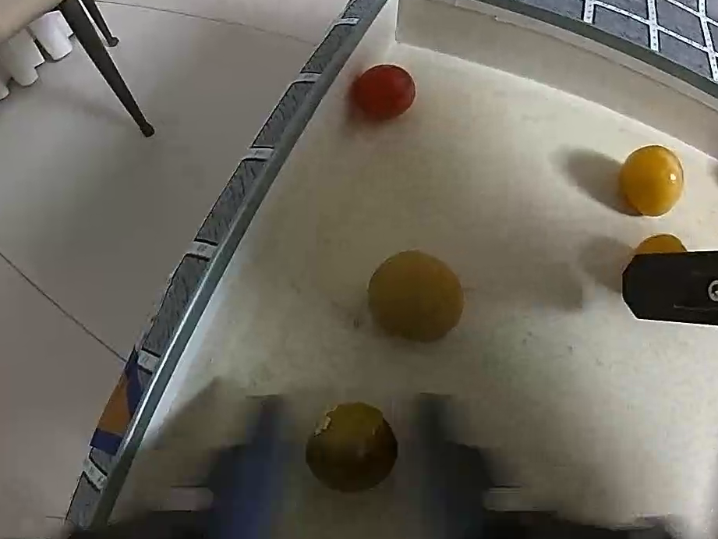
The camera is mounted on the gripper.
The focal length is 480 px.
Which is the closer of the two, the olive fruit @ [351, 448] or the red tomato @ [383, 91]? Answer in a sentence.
Of the olive fruit @ [351, 448] and the red tomato @ [383, 91], nearest the camera position is the olive fruit.
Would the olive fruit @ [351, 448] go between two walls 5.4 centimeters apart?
yes
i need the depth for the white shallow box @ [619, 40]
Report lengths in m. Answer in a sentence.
Measured from the camera, the white shallow box @ [619, 40] is 0.146 meters away.
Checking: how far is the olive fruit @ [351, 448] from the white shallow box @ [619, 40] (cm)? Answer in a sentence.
The straight-line distance between the olive fruit @ [351, 448] and the white shallow box @ [619, 40] is 17.1 centimeters.
